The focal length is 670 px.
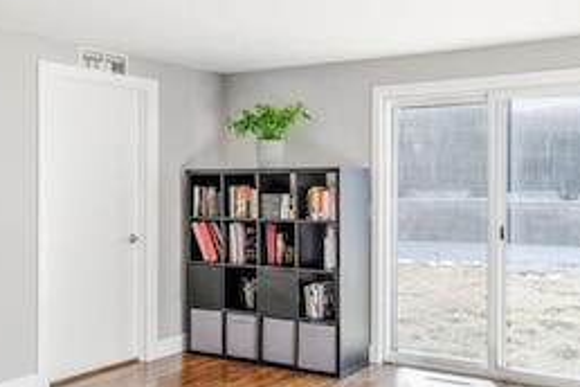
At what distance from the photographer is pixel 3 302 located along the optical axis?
14.6ft

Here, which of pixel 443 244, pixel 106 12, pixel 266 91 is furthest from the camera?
pixel 266 91

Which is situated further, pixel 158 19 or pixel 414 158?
pixel 414 158

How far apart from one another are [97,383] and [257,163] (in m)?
1.86

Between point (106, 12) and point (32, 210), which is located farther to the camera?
point (32, 210)

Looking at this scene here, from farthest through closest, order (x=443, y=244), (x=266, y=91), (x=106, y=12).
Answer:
1. (x=266, y=91)
2. (x=443, y=244)
3. (x=106, y=12)

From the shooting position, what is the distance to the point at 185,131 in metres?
5.53

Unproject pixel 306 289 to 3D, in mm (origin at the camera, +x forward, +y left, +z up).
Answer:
(4803, -151, -674)

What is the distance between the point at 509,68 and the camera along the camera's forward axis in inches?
163

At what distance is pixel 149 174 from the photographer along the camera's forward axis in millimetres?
5296

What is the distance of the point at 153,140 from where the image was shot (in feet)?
17.4

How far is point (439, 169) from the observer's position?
457 centimetres

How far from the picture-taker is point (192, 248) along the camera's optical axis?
5526 millimetres

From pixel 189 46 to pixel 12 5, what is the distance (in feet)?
3.71

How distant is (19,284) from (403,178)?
252 cm

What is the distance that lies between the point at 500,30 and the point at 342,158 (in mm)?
1642

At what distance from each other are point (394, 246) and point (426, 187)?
502mm

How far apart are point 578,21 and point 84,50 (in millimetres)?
3192

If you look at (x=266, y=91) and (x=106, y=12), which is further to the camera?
(x=266, y=91)

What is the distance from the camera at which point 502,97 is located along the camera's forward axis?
13.9 feet

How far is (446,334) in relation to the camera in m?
4.59

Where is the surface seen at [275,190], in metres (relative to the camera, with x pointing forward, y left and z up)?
(5.21, 0.07, 0.03)

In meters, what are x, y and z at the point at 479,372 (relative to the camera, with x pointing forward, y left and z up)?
(4.34, -1.29, -1.21)
